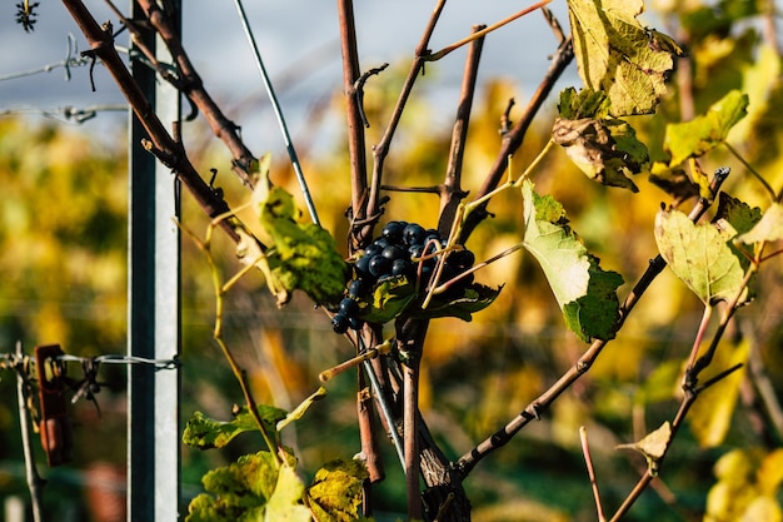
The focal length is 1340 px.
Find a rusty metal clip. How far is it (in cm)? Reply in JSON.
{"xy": [54, 404], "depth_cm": 101.6}
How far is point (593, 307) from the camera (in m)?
0.759
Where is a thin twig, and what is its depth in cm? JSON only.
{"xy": [583, 359], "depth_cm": 79.5}
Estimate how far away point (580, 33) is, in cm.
80.4
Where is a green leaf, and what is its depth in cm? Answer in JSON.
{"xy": [570, 268], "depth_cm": 73.3}
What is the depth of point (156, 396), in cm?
99.5
